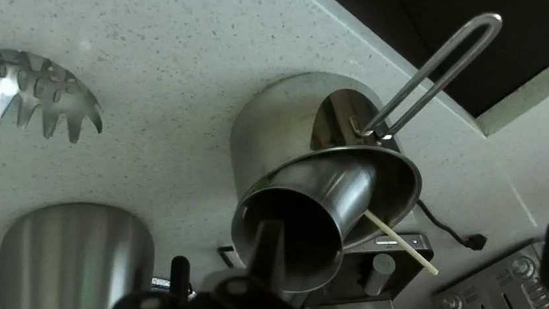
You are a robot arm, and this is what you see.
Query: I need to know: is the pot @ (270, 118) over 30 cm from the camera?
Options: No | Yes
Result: Yes
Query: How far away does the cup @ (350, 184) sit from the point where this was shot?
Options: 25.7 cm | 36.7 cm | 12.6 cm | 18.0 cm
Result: 36.7 cm
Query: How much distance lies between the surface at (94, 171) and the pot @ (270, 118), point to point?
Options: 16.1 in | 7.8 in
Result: 7.8 in
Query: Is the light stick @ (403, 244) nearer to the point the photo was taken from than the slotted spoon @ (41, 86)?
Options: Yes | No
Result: No
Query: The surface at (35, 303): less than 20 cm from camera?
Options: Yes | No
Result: No
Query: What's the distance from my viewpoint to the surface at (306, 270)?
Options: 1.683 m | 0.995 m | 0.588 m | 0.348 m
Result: 0.348 m
